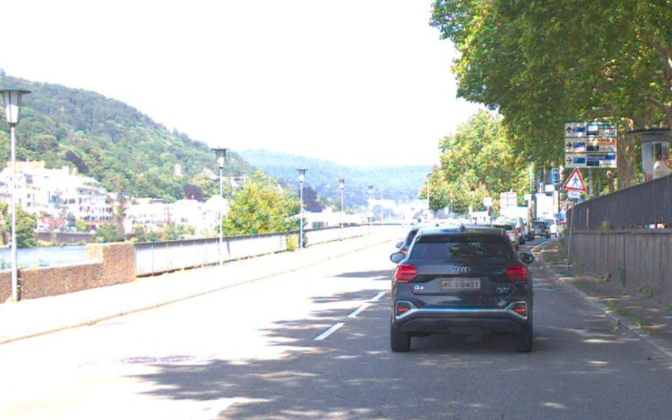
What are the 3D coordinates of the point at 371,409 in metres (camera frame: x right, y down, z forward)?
(0.30, 1.61, 10.63)

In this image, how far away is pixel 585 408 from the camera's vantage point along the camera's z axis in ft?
34.4

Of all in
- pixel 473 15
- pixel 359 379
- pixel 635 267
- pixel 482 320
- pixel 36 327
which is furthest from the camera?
pixel 473 15

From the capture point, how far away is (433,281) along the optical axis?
14.8 metres

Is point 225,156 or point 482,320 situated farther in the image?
point 225,156

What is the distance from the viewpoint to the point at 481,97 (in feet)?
147

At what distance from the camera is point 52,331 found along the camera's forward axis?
20225 mm

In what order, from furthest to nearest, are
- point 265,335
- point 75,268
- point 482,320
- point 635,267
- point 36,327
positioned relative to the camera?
point 75,268 → point 635,267 → point 36,327 → point 265,335 → point 482,320

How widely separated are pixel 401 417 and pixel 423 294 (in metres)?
4.86

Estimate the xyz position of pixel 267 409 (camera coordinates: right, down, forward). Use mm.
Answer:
(-573, 1601, 10640)

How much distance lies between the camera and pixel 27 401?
38.8 feet

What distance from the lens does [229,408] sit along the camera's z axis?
1069cm

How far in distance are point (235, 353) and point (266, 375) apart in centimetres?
270

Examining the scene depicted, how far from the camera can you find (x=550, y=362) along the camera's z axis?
14.1 meters

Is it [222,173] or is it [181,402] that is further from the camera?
[222,173]

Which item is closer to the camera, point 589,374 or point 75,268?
point 589,374

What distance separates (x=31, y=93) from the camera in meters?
26.8

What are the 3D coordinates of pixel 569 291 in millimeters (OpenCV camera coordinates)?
(5518, 1845, 29104)

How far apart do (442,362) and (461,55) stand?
3306 centimetres

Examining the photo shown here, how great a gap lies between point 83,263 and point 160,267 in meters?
8.12

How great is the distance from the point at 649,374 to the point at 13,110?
57.7 ft

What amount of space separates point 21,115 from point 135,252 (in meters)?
9.55

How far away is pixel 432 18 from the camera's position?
48412 mm
